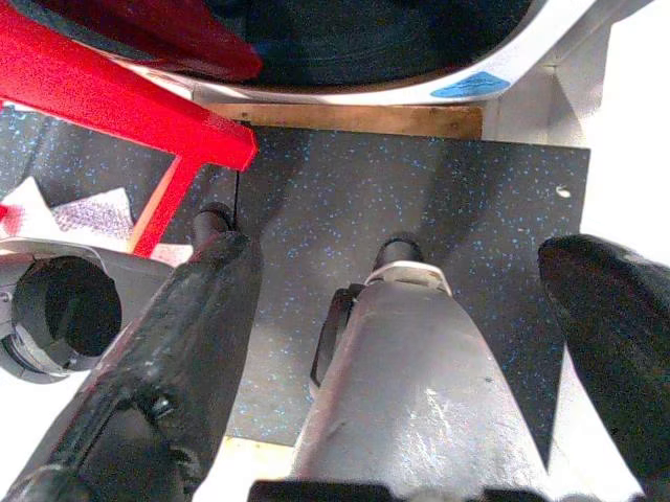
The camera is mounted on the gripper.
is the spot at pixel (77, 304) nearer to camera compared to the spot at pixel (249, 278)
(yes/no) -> No.
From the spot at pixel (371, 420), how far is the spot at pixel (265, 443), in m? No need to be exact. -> About 0.64 meters.
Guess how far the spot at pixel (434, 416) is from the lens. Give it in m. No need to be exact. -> About 0.11 meters.
